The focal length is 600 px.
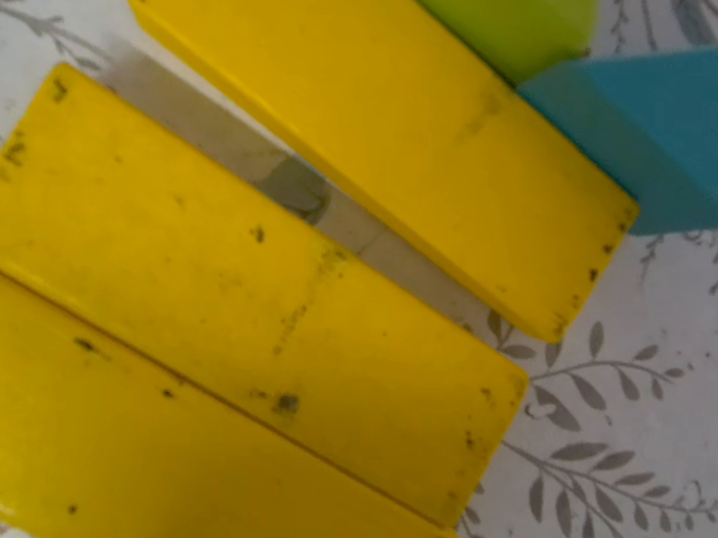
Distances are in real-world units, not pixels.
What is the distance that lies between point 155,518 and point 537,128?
0.088 m

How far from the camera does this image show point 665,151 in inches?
3.74

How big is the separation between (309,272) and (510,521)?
0.067m

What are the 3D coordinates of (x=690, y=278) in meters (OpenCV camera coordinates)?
(0.073, 0.002, 0.130)

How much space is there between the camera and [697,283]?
130 millimetres

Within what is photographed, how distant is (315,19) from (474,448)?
0.073 meters

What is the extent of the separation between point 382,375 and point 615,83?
0.058m

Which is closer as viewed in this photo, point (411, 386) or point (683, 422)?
point (411, 386)

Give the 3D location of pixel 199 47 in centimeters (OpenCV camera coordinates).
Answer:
(-2.5, -3.2, 9.5)

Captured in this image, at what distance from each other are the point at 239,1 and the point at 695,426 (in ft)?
0.405

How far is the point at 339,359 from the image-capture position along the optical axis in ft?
0.326

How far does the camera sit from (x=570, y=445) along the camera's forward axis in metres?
0.124

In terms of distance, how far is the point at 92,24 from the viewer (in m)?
0.106

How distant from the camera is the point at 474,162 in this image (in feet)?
0.342

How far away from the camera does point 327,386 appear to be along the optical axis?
0.099m

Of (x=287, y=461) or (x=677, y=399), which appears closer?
(x=287, y=461)

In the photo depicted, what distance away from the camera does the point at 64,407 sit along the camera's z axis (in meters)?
0.092

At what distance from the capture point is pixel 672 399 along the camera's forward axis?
129 mm

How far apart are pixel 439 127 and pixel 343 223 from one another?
0.083 ft

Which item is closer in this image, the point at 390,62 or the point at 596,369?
the point at 390,62

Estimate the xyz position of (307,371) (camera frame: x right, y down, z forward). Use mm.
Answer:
(-8, 16, 98)
